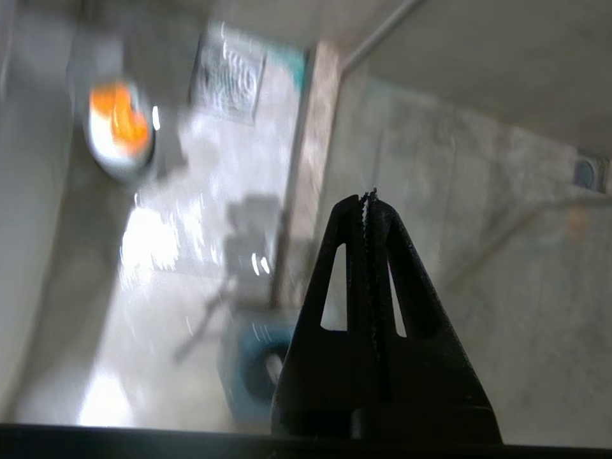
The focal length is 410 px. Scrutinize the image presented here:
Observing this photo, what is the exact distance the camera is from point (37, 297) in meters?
0.550

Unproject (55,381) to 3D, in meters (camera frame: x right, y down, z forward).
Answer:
(-0.337, 0.204, 0.553)

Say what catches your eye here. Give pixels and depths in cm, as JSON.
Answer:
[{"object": "blue-grey holder", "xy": [252, 373], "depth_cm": 45.3}]

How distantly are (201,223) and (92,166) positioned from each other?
0.562 feet

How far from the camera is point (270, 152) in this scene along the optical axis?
64.7 centimetres

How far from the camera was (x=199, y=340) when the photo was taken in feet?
1.994

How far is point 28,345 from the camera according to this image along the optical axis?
0.545 metres

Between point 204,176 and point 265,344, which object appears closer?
point 265,344

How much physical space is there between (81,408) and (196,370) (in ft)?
0.508

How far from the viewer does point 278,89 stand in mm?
654

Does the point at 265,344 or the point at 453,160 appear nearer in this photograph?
the point at 265,344

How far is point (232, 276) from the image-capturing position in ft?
2.048

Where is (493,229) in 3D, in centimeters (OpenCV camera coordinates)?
(33.2, 0.0, 71.0)

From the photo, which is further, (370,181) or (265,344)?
(370,181)

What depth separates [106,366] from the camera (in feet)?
1.876

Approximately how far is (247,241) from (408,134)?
315mm

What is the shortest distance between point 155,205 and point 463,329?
531mm

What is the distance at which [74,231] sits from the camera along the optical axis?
573 millimetres
